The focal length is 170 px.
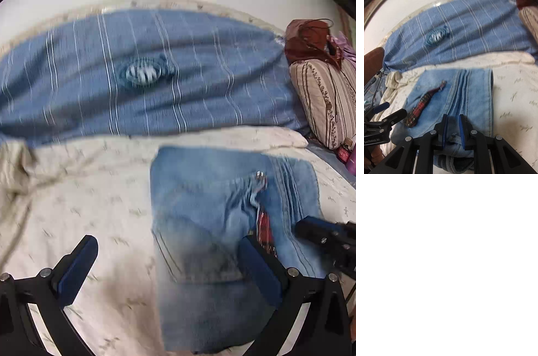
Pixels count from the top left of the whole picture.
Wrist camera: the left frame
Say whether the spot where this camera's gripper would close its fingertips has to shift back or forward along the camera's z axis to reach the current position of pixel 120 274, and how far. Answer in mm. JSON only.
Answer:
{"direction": "forward", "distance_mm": 20}

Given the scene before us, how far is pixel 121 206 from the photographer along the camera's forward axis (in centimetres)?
22.9

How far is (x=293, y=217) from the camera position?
5.76 inches

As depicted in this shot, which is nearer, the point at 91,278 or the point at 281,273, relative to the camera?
the point at 281,273

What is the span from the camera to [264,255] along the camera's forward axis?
0.081 metres

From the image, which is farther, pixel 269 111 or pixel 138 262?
pixel 269 111

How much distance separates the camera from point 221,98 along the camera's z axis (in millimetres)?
413

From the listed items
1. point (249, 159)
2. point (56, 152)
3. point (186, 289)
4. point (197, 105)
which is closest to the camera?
point (186, 289)

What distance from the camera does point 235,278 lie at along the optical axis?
10.3 cm

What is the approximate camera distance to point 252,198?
15.7cm

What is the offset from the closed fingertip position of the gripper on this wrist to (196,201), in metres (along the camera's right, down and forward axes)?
(0.026, -0.021, 0.025)

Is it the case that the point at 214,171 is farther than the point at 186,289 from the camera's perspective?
Yes

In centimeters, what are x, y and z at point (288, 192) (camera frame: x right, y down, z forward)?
(13.1, 1.5, 16.7)

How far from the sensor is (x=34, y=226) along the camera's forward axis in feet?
0.619

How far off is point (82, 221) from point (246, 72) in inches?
21.40

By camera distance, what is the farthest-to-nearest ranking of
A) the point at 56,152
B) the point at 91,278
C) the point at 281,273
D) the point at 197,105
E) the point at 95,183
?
the point at 197,105, the point at 56,152, the point at 95,183, the point at 91,278, the point at 281,273

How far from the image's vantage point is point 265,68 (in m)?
0.414

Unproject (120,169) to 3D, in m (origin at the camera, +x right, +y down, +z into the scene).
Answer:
(-0.108, -0.017, 0.304)

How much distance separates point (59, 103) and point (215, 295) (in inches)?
16.94

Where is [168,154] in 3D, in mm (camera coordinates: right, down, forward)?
(-12, -30, 208)

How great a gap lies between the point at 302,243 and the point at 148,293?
0.161m

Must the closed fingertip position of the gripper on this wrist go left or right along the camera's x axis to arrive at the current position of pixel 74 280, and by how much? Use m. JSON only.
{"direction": "left", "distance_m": 0.045}

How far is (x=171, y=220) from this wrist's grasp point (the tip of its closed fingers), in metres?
0.013

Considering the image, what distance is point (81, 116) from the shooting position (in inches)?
12.80

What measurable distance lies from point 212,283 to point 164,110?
14.70 inches

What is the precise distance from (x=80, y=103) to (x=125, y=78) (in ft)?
0.389

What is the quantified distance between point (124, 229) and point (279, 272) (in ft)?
0.590
